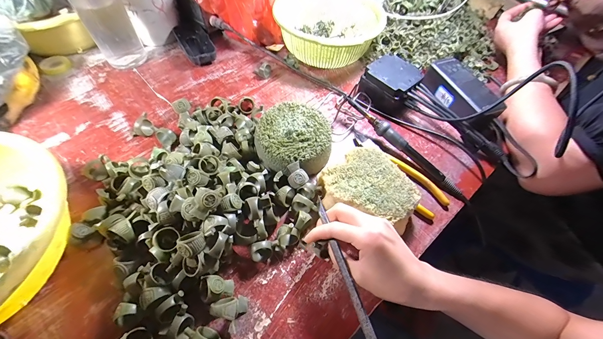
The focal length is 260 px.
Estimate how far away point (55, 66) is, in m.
0.440
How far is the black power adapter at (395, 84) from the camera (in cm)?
43.7
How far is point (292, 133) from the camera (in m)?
0.336
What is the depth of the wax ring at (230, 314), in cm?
25.2
